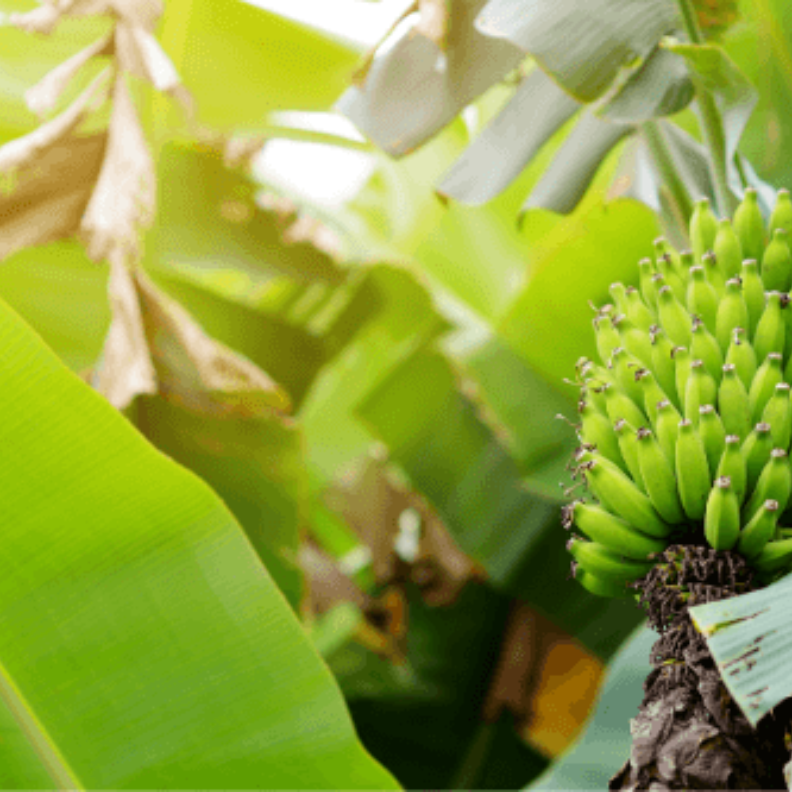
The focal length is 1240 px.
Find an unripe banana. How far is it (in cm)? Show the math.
Location: (690, 472)
Opposite edges: (686, 422), (695, 519)
Size in the image = √((695 − 686)² + (519 − 422)²) = 97 px
Actual size ≈ 11.7 cm
Distance = focal length × actual size / size in the image = 1240 × 11.7 / 97 = 149.6 cm
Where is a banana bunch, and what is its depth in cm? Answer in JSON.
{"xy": [740, 396], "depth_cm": 150.9}
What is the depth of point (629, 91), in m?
1.836
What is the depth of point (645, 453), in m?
1.489
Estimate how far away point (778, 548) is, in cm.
149.1
